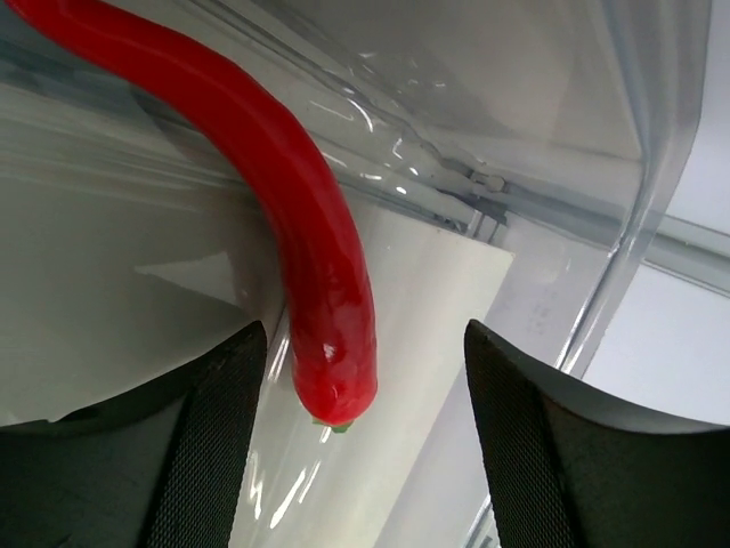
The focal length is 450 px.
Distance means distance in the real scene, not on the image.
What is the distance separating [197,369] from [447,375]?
245 mm

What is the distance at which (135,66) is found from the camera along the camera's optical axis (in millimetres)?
81

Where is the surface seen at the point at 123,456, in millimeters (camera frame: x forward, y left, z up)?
(63, 35, -27)

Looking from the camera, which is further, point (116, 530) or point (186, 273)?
point (186, 273)

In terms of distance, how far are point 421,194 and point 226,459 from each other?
154mm

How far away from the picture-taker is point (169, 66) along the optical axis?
8.3 centimetres

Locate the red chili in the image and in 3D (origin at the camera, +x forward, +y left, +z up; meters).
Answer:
(308, 216), at (0.113, 0.015, 0.014)

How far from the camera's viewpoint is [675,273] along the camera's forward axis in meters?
0.276

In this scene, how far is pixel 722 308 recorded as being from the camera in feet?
0.871

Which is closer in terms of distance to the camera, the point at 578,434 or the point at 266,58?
the point at 578,434

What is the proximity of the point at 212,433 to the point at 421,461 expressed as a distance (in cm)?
32.1

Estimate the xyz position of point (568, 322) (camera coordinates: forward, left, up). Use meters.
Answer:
(0.317, -0.146, -0.037)

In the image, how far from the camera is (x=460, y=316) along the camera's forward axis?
29.1 centimetres

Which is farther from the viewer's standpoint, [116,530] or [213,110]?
[213,110]

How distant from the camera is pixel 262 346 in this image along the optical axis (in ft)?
0.469

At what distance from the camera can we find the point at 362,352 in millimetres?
148

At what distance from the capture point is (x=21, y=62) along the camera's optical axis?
0.270 feet

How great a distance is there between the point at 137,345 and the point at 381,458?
213 mm
